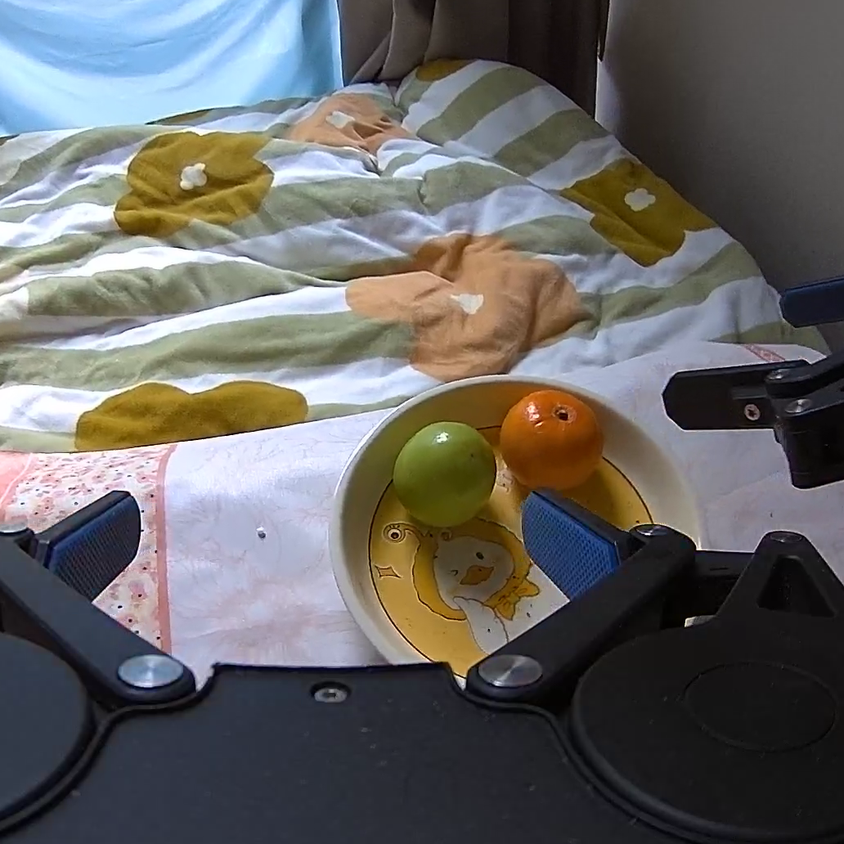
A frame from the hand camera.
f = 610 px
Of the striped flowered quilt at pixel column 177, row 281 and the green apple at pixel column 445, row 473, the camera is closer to the green apple.
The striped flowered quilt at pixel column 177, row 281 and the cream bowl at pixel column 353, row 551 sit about 56.0 cm from each other.
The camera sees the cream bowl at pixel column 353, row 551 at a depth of 29.7 cm.
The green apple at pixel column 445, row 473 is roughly 5.3 cm across.
